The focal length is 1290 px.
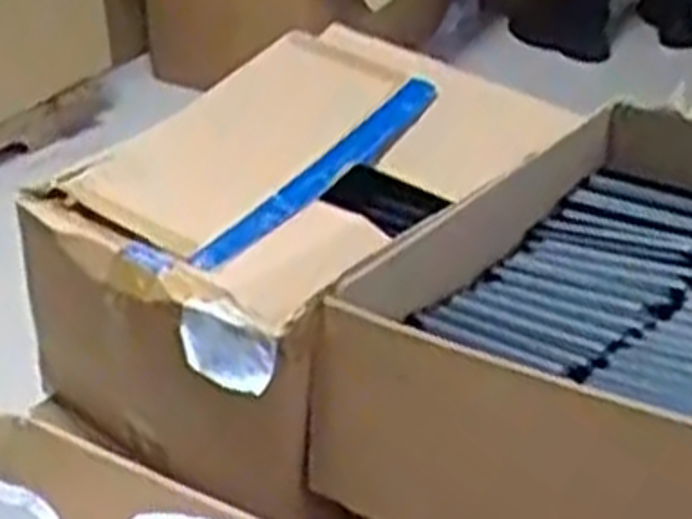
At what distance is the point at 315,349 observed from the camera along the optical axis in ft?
3.577

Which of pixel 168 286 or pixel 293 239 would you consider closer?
pixel 168 286

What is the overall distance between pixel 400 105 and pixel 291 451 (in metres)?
0.481

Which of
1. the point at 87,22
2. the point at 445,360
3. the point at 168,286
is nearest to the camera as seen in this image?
the point at 445,360

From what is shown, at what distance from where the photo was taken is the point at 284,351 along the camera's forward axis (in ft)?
3.567

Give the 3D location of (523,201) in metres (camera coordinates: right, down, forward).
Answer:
(0.166, -0.054, 1.218)

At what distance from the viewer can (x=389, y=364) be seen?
1.074 m

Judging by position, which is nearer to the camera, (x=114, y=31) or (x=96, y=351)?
(x=96, y=351)

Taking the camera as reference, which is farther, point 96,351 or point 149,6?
point 149,6

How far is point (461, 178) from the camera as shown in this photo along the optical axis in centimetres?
155.0

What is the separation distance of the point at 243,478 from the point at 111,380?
0.202 metres

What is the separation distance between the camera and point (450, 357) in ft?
3.408

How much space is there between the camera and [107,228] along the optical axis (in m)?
1.230

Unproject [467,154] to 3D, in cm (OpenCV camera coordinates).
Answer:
(14.1, -12.2, 151.6)

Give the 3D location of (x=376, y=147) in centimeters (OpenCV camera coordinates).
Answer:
(3.3, -12.1, 140.1)

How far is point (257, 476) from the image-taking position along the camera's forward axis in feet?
3.842

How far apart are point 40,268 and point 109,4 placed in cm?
144.5

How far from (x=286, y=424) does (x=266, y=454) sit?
0.053 m

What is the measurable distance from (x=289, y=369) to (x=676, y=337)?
0.348 metres

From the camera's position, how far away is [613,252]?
4.141 feet

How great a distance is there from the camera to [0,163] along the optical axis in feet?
8.372

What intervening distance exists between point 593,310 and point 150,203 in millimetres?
499

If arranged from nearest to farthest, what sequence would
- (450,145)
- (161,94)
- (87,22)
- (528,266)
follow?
1. (528,266)
2. (450,145)
3. (87,22)
4. (161,94)
